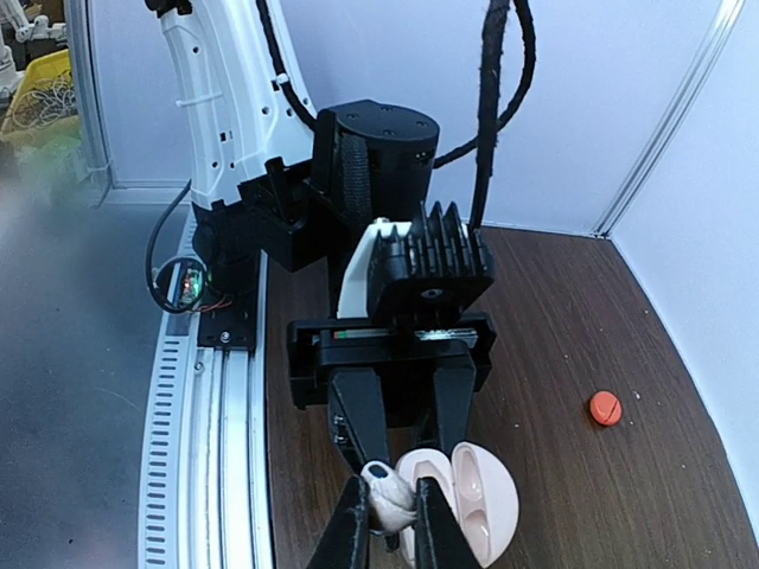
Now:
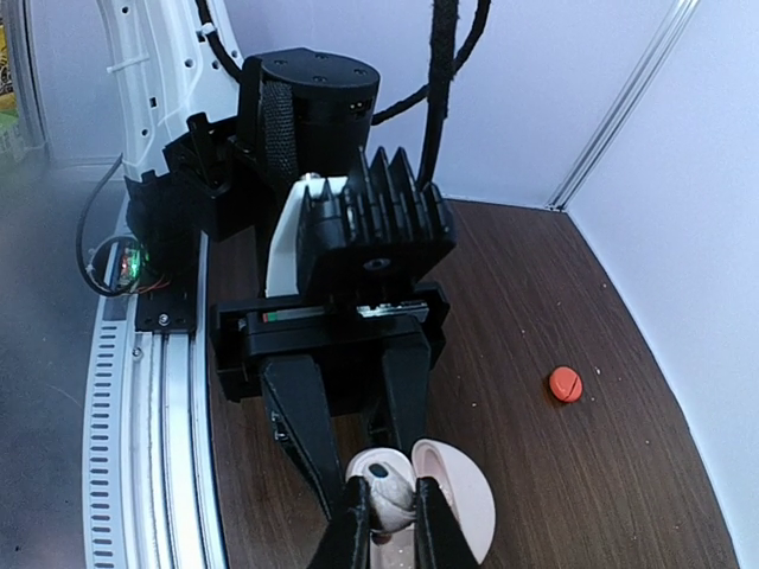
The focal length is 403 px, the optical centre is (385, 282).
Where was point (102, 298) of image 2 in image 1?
[166, 314]
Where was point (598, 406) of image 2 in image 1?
[636, 429]
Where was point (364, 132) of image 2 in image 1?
[427, 176]
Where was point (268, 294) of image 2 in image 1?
[339, 316]
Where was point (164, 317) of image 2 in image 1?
[225, 334]
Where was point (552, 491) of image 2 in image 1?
[587, 511]
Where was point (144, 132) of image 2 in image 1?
[214, 164]
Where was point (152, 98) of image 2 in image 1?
[222, 133]
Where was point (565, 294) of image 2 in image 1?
[607, 321]
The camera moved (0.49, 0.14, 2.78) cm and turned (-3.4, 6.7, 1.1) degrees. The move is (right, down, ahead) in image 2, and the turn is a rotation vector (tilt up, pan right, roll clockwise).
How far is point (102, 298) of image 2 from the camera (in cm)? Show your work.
Match in image 1: (166, 314)
Lens distortion: too large to triangulate
Depth ≈ 37.6 cm
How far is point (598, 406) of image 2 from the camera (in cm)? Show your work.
Match in image 1: (636, 429)
Lens distortion: too large to triangulate
Depth ≈ 49.7 cm
